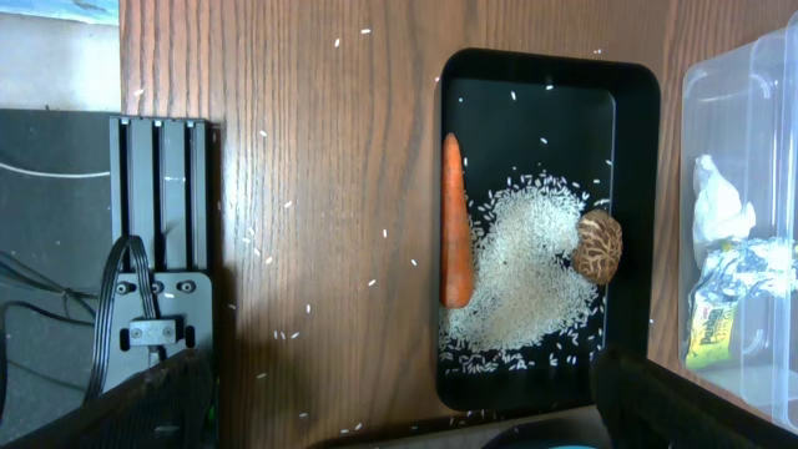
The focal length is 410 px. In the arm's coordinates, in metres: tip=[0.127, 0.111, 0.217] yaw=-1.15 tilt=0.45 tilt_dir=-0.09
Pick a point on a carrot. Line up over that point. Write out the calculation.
Carrot: at (455, 251)
Where the gripper would land: (333, 248)
Offset right in the image ≈ 0.090 m
Offset up in the image ≈ 0.000 m
Image right, in the arm's axes = (cos(yaw), sin(yaw)) = (cos(-1.15), sin(-1.15)) = (0.408, -0.913)
Image up, in the arm's axes = (-sin(yaw), cos(yaw)) = (0.913, 0.408)
Move = offset right × image right + offset up × image up = 0.090 × (0.408, -0.913) + 0.000 × (0.913, 0.408) = (0.037, -0.082) m
Goal = tip + move = (0.127, 0.111) + (0.037, -0.082) = (0.164, 0.029) m
Length of the move = √(0.037² + (-0.082)²) = 0.090 m
Already lined up (within 0.02 m)? 0.090 ≥ 0.02, so no
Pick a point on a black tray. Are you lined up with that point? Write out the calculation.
Black tray: at (594, 114)
Where the gripper would land: (333, 248)
Offset right in the image ≈ 0.224 m
Offset up in the image ≈ 0.116 m
Image right, in the arm's axes = (cos(yaw), sin(yaw)) = (cos(-1.15), sin(-1.15)) = (0.408, -0.913)
Image up, in the arm's axes = (-sin(yaw), cos(yaw)) = (0.913, 0.408)
Move = offset right × image right + offset up × image up = 0.224 × (0.408, -0.913) + 0.116 × (0.913, 0.408) = (0.197, -0.157) m
Goal = tip + move = (0.127, 0.111) + (0.197, -0.157) = (0.324, -0.046) m
Length of the move = √(0.197² + (-0.157)²) = 0.252 m
Lined up (within 0.02 m)? 0.252 ≥ 0.02, so no
